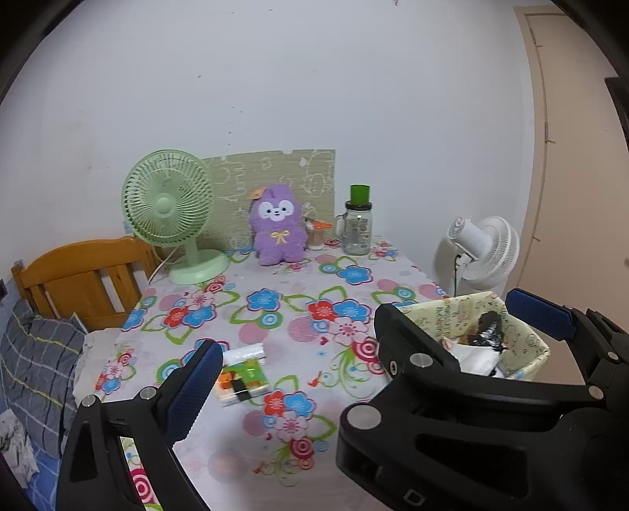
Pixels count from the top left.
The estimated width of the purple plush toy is five inches.
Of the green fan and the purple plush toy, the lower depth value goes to the green fan.
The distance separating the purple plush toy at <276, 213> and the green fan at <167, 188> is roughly eleven inches.
